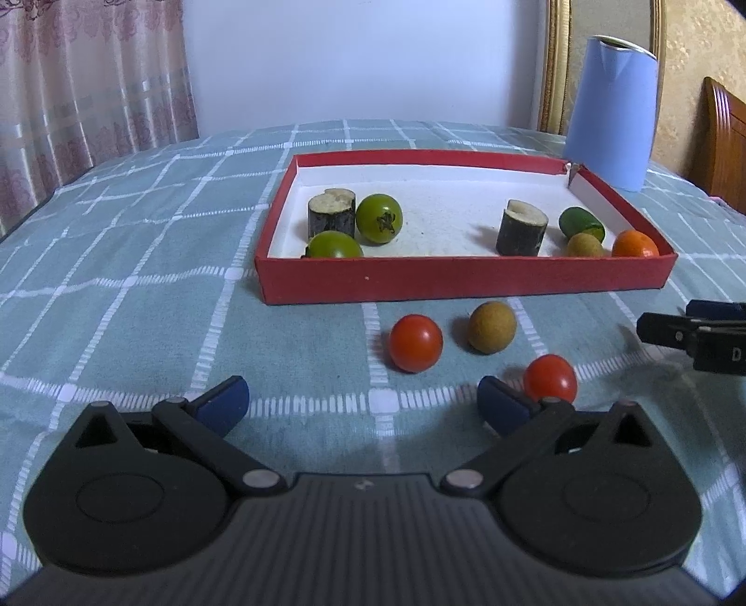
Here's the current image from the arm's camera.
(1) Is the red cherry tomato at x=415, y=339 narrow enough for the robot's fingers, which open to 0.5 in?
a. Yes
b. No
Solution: b. No
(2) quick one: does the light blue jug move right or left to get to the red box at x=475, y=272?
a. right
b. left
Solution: b. left
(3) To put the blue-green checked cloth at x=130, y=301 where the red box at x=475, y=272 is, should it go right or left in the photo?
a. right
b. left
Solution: a. right
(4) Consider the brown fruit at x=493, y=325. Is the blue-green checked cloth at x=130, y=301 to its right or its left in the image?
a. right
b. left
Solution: b. left
